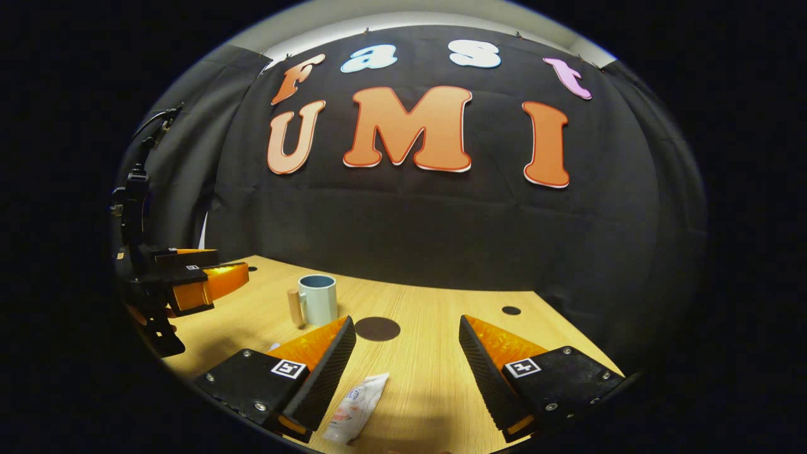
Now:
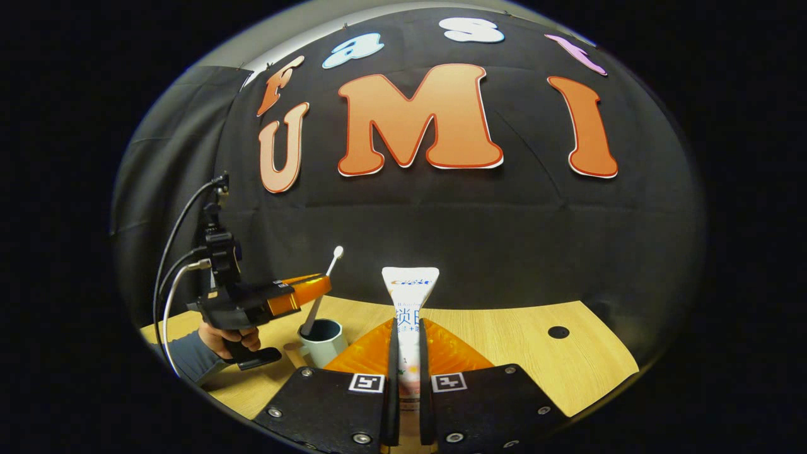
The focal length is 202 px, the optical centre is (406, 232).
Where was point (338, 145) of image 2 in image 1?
[346, 141]
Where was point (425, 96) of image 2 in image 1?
[421, 111]
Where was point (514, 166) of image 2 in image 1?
[479, 172]
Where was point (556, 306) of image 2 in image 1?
[511, 293]
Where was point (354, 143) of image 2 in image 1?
[359, 141]
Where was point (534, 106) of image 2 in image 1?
[505, 127]
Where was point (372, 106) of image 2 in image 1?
[379, 114]
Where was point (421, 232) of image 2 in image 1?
[401, 217]
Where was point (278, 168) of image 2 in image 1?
[287, 152]
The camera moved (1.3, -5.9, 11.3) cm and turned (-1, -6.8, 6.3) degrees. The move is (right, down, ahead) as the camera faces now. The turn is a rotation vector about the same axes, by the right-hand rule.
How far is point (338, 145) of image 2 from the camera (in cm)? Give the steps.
In image 1: (346, 141)
Lens distortion: too large to triangulate
Depth: about 43.1 cm
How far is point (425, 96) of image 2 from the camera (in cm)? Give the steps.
In image 1: (421, 111)
Lens distortion: too large to triangulate
Depth: about 33.5 cm
